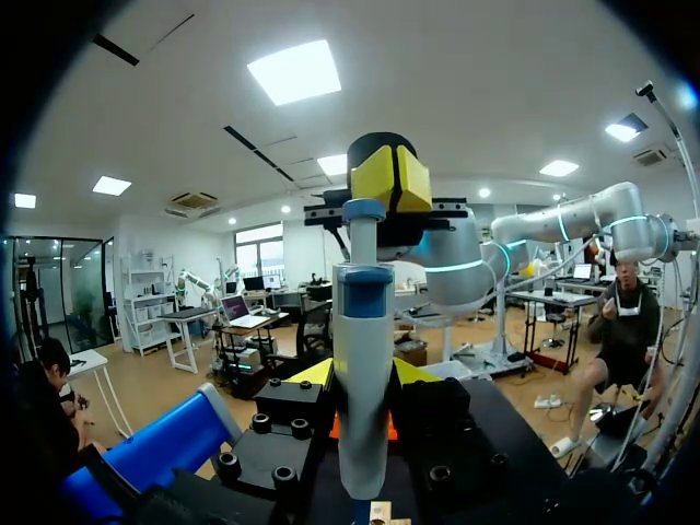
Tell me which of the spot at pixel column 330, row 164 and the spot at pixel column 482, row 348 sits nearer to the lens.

the spot at pixel column 482, row 348

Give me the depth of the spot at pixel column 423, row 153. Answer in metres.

2.81 meters

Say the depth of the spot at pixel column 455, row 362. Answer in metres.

1.75 meters

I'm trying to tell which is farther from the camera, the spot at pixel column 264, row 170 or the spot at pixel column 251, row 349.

the spot at pixel column 264, row 170

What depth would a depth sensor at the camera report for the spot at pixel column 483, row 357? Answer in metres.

2.13 meters

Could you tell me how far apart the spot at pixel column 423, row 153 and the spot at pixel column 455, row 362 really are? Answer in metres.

2.63 meters

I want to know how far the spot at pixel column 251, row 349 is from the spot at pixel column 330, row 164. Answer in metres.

2.57 meters

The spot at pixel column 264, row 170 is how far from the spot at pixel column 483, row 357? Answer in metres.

3.60 meters

